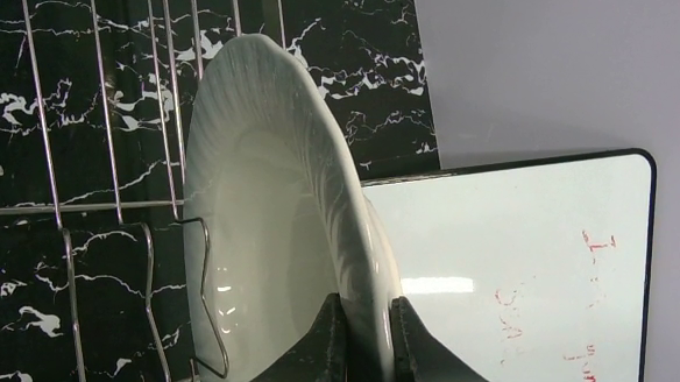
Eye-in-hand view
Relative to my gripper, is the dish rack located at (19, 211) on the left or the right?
left
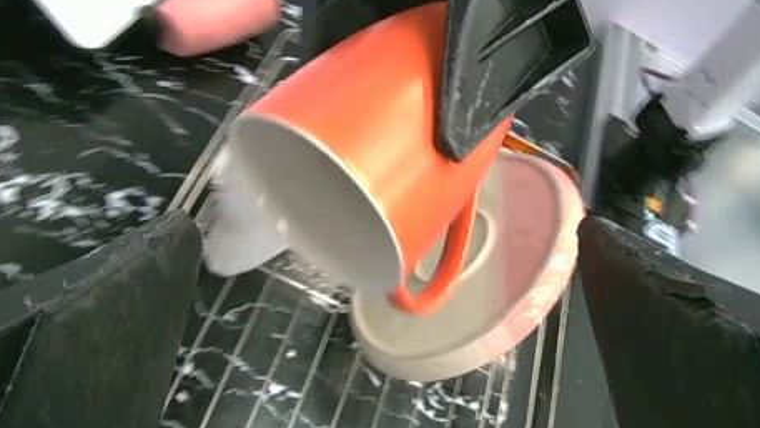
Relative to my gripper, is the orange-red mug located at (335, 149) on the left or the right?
left
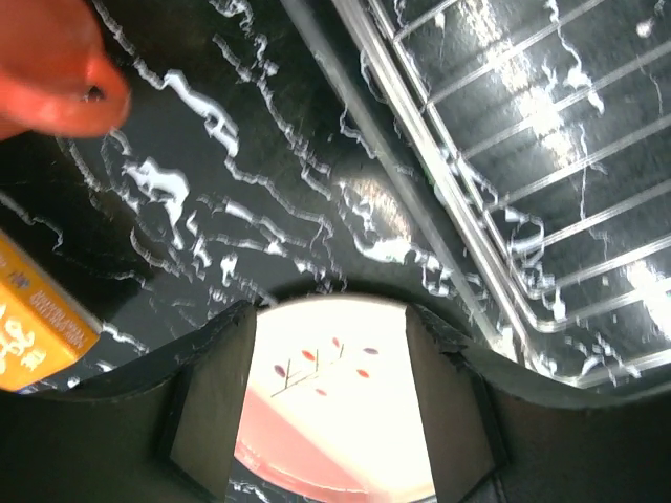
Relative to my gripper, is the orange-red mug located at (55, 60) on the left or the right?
left
